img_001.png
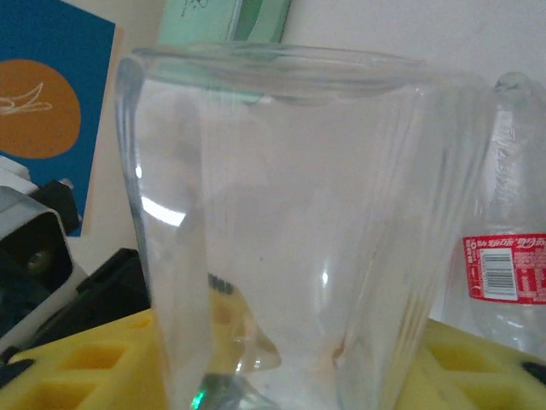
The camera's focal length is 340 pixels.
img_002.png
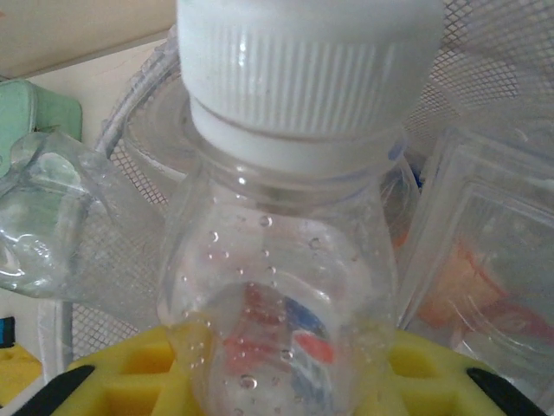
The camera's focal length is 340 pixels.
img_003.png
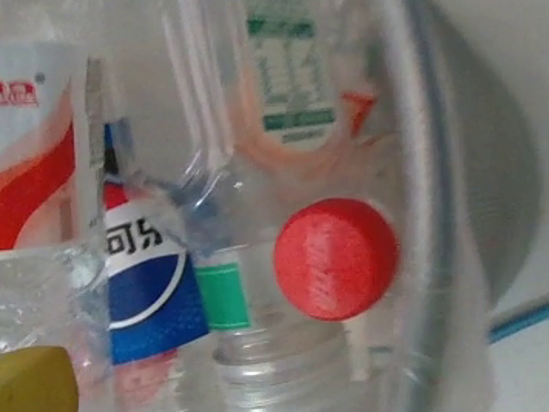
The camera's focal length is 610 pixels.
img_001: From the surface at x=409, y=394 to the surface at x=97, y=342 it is 66 millimeters.
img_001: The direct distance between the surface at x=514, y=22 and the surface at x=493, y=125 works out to 88 millimeters.
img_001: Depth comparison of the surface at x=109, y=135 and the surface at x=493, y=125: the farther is the surface at x=109, y=135.
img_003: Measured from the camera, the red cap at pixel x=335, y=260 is 146 millimeters away.
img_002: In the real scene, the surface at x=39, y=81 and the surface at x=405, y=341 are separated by 833 millimeters, point to point.
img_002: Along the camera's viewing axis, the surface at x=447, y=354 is 69 millimeters out.
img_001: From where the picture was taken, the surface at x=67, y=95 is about 586 millimeters away.
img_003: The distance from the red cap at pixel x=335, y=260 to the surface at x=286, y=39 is 65 millimeters.
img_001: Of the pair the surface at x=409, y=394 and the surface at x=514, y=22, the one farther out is the surface at x=514, y=22.
